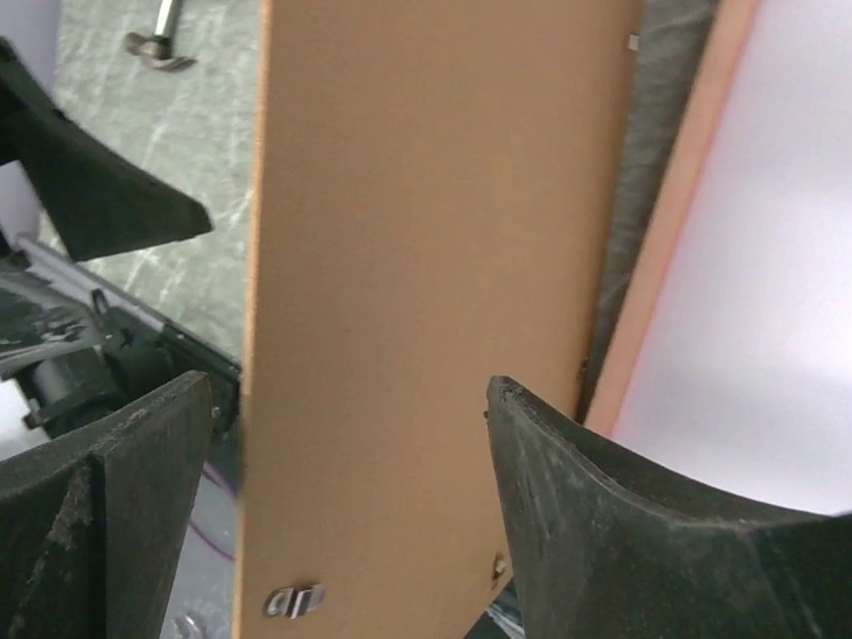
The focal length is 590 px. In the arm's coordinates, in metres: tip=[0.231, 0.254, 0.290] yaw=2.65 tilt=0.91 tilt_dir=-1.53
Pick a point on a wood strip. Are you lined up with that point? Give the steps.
Wood strip: at (710, 79)
Spot straight below the gripper: (593, 297)
Offset right in the picture ≈ 0.055 m
Offset up in the picture ≈ 0.121 m
Picture right, in the arm's axes = (cos(yaw), sin(yaw)) = (cos(2.65), sin(2.65)) = (-0.882, 0.472)
Picture up, in the arm's axes = (-sin(yaw), cos(yaw)) = (-0.472, -0.882)
Move = offset right * picture right + offset up * picture up = 0.055 * (-0.882, 0.472) + 0.121 * (-0.472, -0.882) = (-0.106, -0.081) m
Goal = tip + move = (0.231, 0.254) + (-0.106, -0.081) = (0.125, 0.173) m
Length of the move = sqrt((-0.106)^2 + (-0.081)^2) = 0.133 m
Lined up (within 0.02 m)? 0.133 >= 0.02, so no
